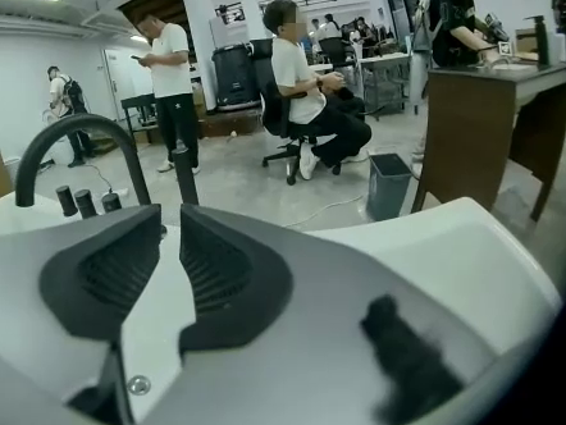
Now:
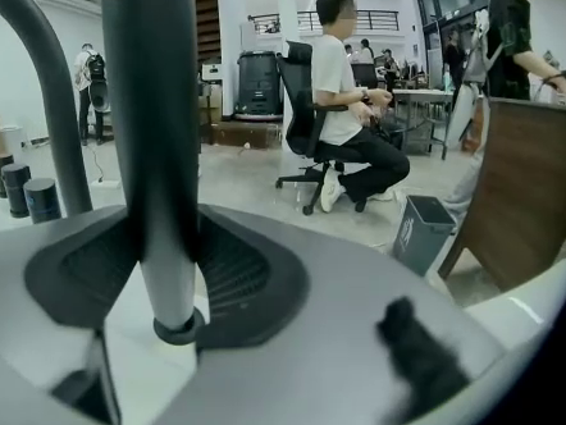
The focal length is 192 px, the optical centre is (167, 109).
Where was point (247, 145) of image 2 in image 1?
[234, 133]
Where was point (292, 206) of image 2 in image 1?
[279, 179]
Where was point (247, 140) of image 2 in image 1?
[233, 128]
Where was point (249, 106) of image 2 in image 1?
[229, 98]
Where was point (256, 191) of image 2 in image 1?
[247, 173]
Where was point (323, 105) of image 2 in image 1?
[285, 95]
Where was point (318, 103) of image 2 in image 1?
[281, 93]
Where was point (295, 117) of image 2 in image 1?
[266, 106]
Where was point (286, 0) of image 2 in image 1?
out of view
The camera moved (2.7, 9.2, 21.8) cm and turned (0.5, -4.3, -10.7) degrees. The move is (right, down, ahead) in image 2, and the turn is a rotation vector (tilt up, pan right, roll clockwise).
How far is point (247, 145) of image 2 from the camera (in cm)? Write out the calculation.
In image 1: (234, 133)
Lens distortion: small
Without the rotation = (234, 133) rotated by (-0.5, 4.3, 10.7) degrees = (245, 149)
Parallax in y = 149 - 145 = 4 px, too small to triangulate
Depth by eye ≈ 248.6 cm
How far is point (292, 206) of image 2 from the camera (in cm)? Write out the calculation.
In image 1: (279, 179)
Lens distortion: too large to triangulate
Depth by eye ≈ 110.5 cm
